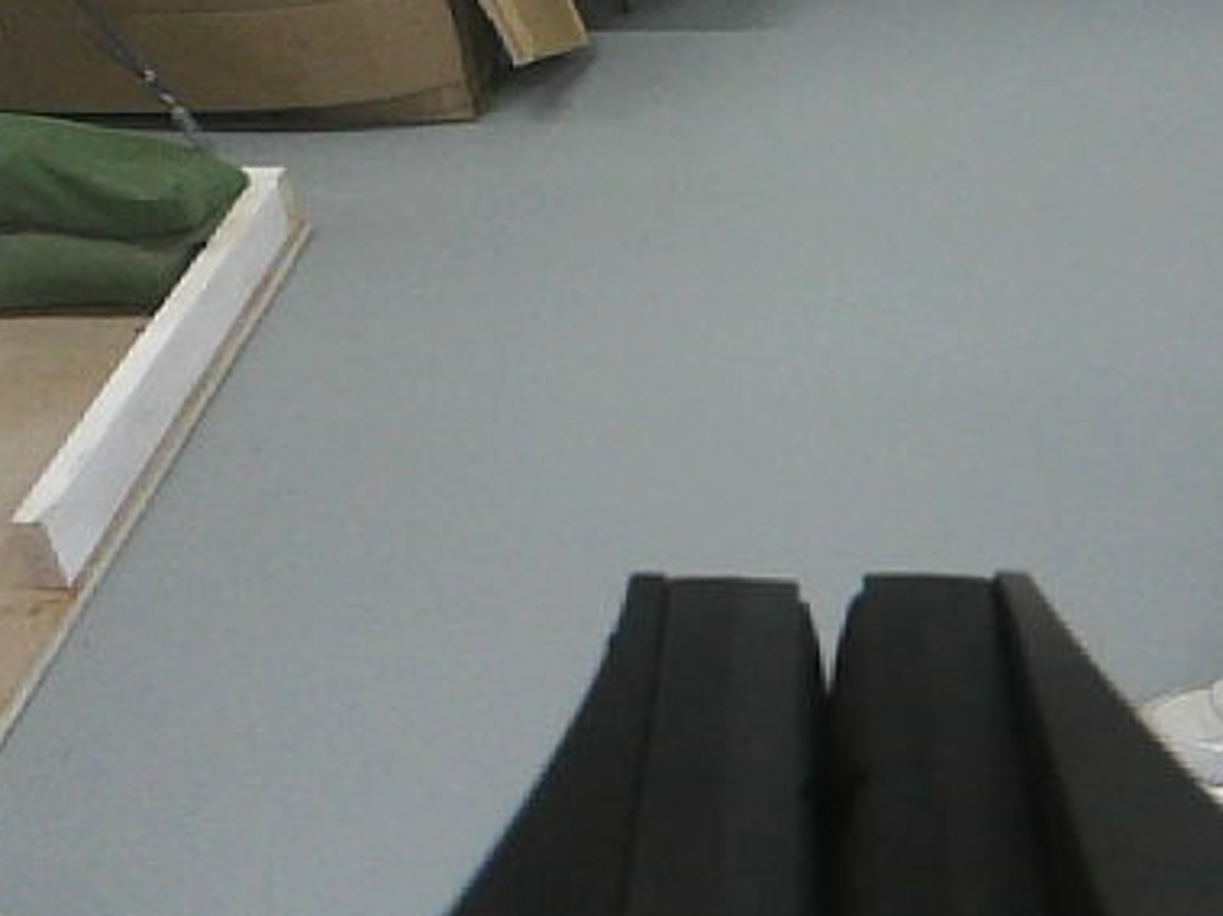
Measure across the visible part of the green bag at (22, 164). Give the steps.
True size ≈ 12.6 cm
Endpoints: (21, 228), (23, 118)
Size in pixels = sqrt((23 - 21)^2 + (228 - 118)^2) = 110 px
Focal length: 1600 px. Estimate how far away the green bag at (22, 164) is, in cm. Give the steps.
Depth = focal length * true size / size in pixels = 1600 * 12.6 / 110 = 183.3 cm
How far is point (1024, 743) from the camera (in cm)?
10.6
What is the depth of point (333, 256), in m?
1.94
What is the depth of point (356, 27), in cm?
211.9
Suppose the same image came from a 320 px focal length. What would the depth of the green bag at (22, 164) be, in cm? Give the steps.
Depth = focal length * true size / size in pixels = 320 * 12.6 / 110 = 36.7 cm
